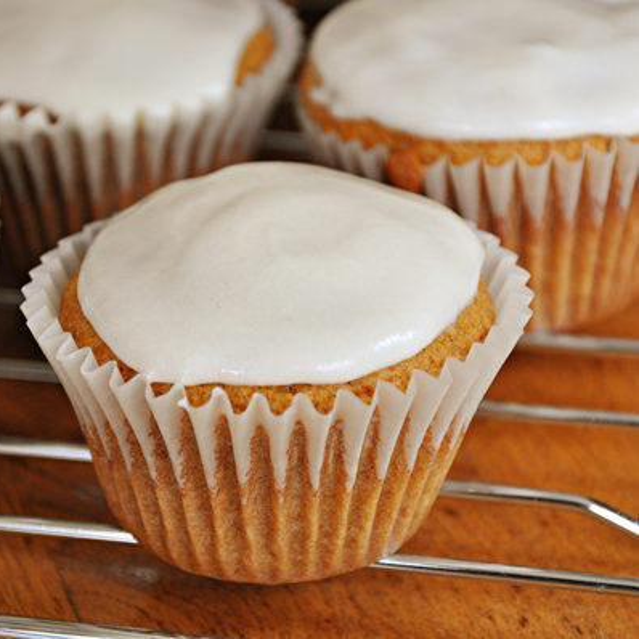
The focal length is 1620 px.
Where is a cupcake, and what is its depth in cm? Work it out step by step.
Pixel: (273, 365)
Endpoints: (66, 389), (519, 331)
Size in the image = sqrt((519 - 66)^2 + (389 - 331)^2) = 457 px
Real size: about 6.4 cm
Distance = focal length * real size / size in the image = 1620 * 6.4 / 457 = 22.7 cm
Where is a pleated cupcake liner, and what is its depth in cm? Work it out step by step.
Pixel: (267, 455)
Endpoints: (89, 440), (455, 450)
Size in the image = sqrt((455 - 89)^2 + (450 - 440)^2) = 366 px
Real size: about 5.1 cm
Distance = focal length * real size / size in the image = 1620 * 5.1 / 366 = 22.6 cm
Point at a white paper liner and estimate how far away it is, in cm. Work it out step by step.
Pixel: (349, 411)
Endpoints: (60, 378), (484, 392)
Size in the image = sqrt((484 - 60)^2 + (392 - 378)^2) = 424 px
Real size: about 5.8 cm
Distance = focal length * real size / size in the image = 1620 * 5.8 / 424 = 22.2 cm
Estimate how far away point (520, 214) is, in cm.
27.1
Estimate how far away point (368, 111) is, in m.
0.273
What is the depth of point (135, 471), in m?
0.232
